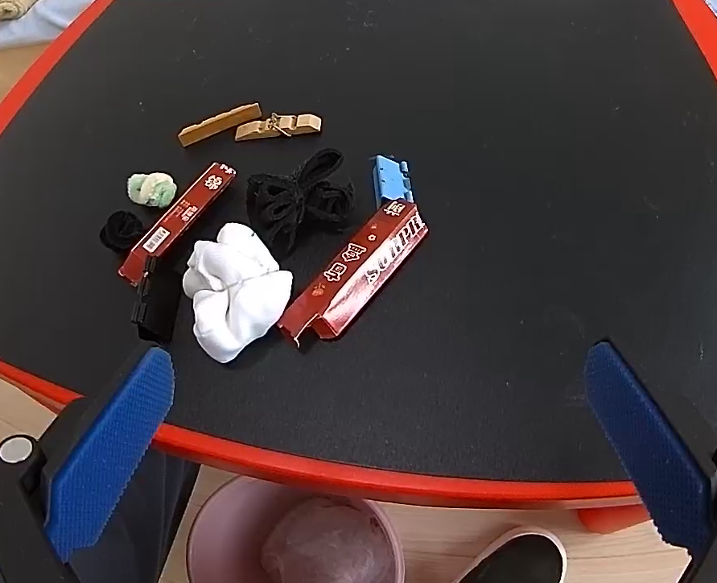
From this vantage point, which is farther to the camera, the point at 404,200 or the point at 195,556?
the point at 195,556

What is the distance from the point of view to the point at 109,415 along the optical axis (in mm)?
86

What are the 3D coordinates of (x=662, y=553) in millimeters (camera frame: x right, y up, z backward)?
(407, -387, -525)

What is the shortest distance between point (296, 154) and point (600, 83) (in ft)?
0.738

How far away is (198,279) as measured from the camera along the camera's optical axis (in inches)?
9.08

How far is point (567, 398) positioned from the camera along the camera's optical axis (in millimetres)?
210

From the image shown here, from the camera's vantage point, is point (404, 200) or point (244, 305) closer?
point (244, 305)

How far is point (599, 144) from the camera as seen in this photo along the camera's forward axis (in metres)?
0.279

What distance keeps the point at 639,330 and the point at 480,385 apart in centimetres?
8.6

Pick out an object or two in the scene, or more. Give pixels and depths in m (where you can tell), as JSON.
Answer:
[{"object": "crumpled white tissue", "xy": [236, 293], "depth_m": 0.221}, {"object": "green-white wad", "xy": [150, 188], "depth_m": 0.280}, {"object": "pink bin", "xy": [297, 567], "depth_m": 0.577}, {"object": "black mesh wad", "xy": [301, 196]}, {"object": "black table", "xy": [538, 104], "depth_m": 0.302}]

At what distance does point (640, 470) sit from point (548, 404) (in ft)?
0.436

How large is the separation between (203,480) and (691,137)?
70.1cm

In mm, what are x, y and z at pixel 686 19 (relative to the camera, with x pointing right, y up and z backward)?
(314, 243, -341)

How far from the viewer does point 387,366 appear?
0.231 m

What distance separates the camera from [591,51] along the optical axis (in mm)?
326

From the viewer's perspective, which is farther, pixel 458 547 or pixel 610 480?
pixel 458 547

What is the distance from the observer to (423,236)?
260mm

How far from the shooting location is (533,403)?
0.212m
